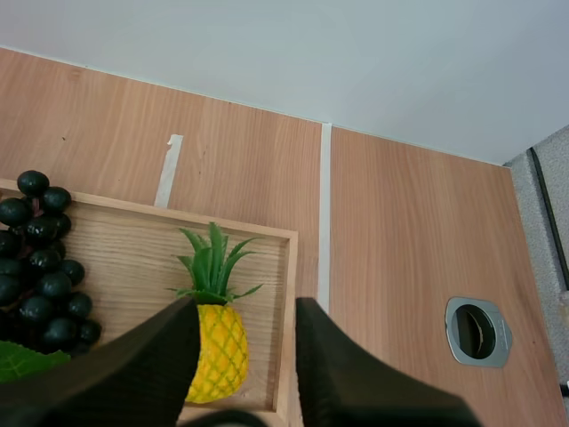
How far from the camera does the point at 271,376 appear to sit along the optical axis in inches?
11.32

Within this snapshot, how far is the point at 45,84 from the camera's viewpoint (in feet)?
1.114

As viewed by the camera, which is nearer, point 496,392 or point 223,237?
point 223,237

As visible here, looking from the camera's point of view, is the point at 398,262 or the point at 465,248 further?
the point at 465,248

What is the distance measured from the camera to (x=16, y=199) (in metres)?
0.250

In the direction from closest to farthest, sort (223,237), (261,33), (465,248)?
(223,237) → (261,33) → (465,248)

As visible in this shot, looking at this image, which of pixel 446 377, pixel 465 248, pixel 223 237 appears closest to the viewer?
pixel 223 237

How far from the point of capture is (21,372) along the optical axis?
20.7cm

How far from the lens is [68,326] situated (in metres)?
0.230

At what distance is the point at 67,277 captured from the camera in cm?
24.4

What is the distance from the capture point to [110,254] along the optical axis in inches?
11.38

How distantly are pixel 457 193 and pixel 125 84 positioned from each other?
0.405m

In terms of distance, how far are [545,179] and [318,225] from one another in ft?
0.981

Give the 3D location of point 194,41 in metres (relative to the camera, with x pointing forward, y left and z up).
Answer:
(0.321, 0.087, 0.165)

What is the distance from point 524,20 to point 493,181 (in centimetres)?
22.3

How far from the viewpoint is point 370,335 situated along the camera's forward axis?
1.089 ft

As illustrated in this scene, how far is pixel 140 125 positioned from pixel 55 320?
20.3 cm

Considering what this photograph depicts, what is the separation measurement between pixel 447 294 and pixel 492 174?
0.193 m

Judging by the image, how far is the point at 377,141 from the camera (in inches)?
16.72

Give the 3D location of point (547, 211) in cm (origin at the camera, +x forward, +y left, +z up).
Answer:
(41.5, -31.7, 0.7)

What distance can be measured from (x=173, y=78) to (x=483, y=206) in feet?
1.307

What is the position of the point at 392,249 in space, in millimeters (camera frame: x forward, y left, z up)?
(374, -115, -35)

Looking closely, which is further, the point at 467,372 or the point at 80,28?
the point at 467,372
